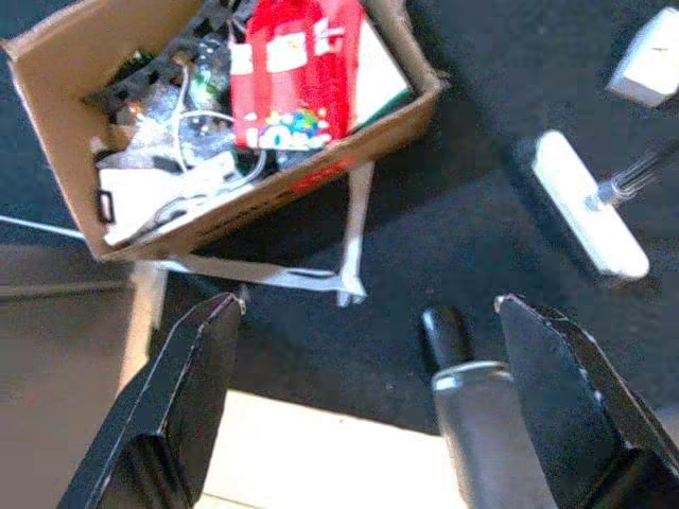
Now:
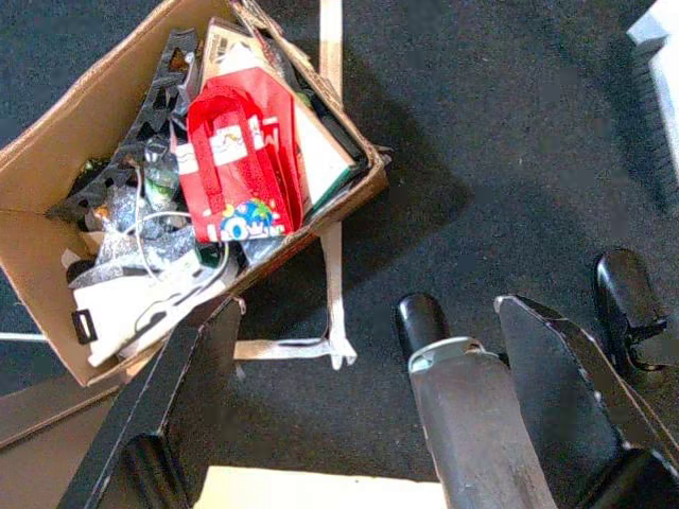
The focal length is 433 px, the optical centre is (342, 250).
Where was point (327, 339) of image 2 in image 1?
[337, 275]
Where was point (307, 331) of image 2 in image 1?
[319, 263]
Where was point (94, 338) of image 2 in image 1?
[113, 221]
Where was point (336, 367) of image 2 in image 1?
[342, 304]
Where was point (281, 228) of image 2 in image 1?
[326, 137]
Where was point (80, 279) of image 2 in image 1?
[107, 161]
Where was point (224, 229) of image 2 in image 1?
[265, 136]
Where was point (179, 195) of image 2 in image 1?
[225, 97]
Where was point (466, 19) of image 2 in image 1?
out of view
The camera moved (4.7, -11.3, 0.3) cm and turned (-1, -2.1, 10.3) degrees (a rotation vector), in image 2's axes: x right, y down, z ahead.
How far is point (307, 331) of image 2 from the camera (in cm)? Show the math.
Match in image 1: (319, 263)
Lens distortion: small
Without the rotation = (319, 263) rotated by (1, 2.1, -10.3) degrees = (337, 258)
Shift in y = 258 − 331 = -73 px
Pixels from centre = 258 − 250 = 8 px
Depth = (focal length × move down − pixels from centre × move ahead) ÷ shift = (433 × (-11.3) − 8 × 0.3) ÷ (-73) = (-4892.9 − 2.4) ÷ (-73) = -4895.3 ÷ (-73) = 67.1 cm
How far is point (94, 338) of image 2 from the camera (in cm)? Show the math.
Match in image 1: (113, 221)
Lens distortion: small
Without the rotation = (113, 221) rotated by (1, 2.1, -10.3) degrees = (131, 253)
Shift in y = 253 − 338 = -85 px
Pixels from centre = 253 − 250 = 3 px
Depth = (focal length × move down − pixels from centre × move ahead) ÷ shift = (433 × (-11.3) − 3 × 0.3) ÷ (-85) = (-4892.9 − 0.9) ÷ (-85) = -4893.8 ÷ (-85) = 57.6 cm
